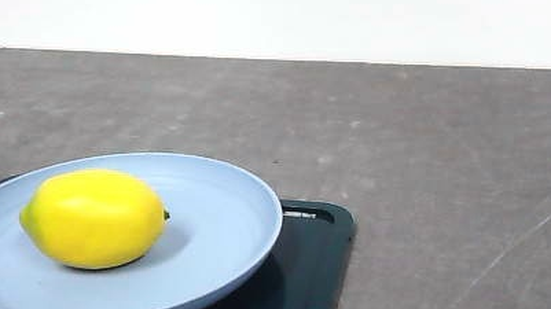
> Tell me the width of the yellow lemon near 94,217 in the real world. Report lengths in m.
Roughly 0.056 m
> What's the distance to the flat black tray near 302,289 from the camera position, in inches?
Roughly 13.8 in
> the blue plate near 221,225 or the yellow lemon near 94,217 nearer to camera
The yellow lemon
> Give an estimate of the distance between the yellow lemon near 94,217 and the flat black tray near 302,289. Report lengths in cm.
Roughly 12.1 cm
